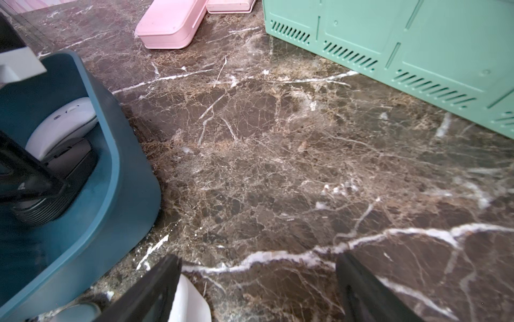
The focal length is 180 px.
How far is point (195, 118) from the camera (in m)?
0.22
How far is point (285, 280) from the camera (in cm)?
14.2
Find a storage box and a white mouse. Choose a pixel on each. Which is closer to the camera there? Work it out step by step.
Storage box: at (166, 28), depth ≈ 26.2 cm
White mouse: at (72, 121), depth ≈ 22.4 cm
Compare the depths: 22.4 < 26.2
Answer: white mouse
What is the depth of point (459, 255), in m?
0.13
